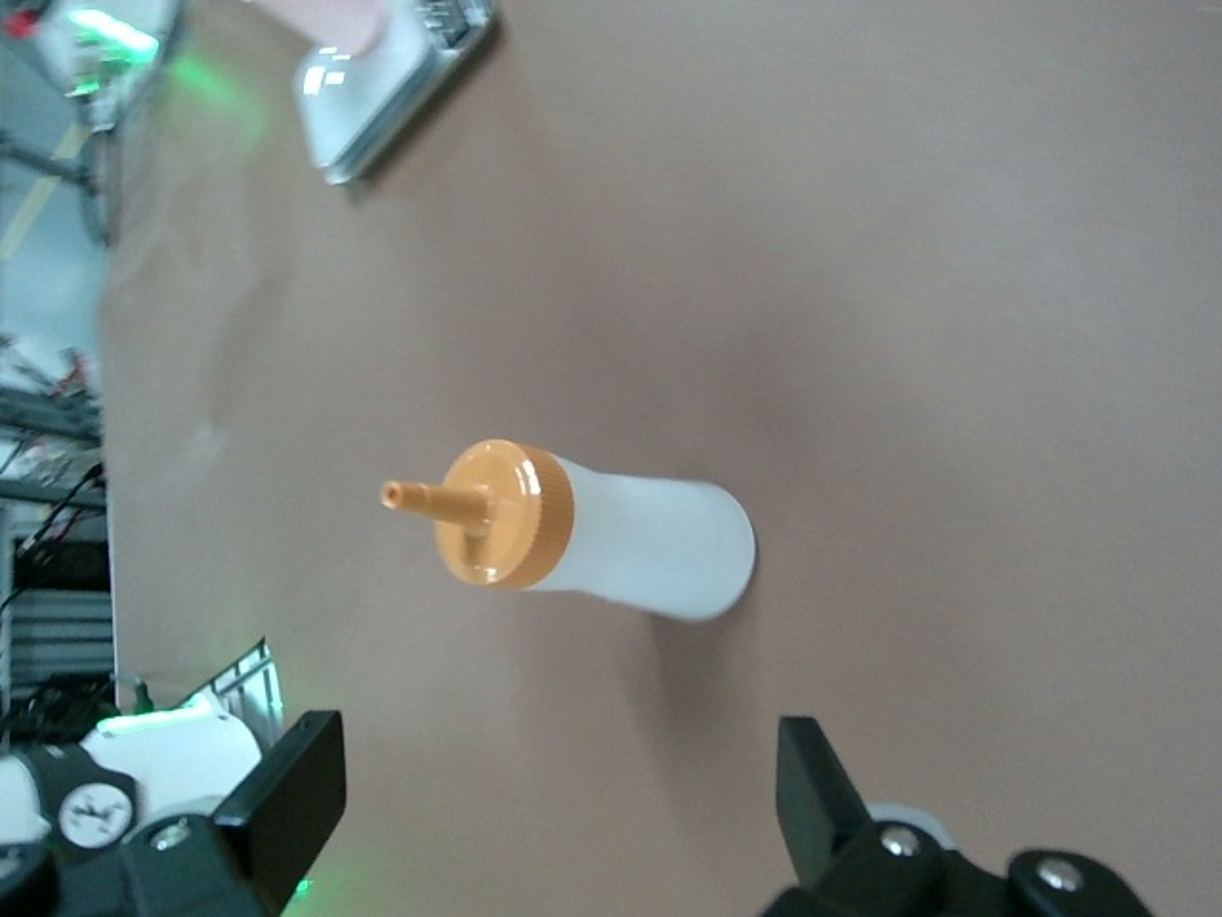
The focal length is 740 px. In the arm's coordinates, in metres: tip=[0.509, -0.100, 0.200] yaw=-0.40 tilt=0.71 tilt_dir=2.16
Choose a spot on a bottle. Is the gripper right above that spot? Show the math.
Bottle: at (531, 520)
Going straight down, the gripper lands at: (859, 685)
Gap right in the picture ≈ -0.056 m
Gap up in the picture ≈ 0.060 m
Picture right, in the arm's axes = (cos(yaw), sin(yaw)) = (cos(-0.40), sin(-0.40)) = (0.921, -0.389)
Picture up, in the arm's axes = (-sin(yaw), cos(yaw)) = (0.389, 0.921)
Move = gap right × picture right + gap up × picture up = -0.056 × (0.921, -0.389) + 0.060 × (0.389, 0.921) = (-0.028, 0.077) m
New position = tip + move = (0.509, -0.100) + (-0.028, 0.077) = (0.481, -0.023) m
Length of the move = √((-0.028)² + 0.077²) = 0.082 m
Lined up (within 0.02 m)? 0.082 ≥ 0.02, so no
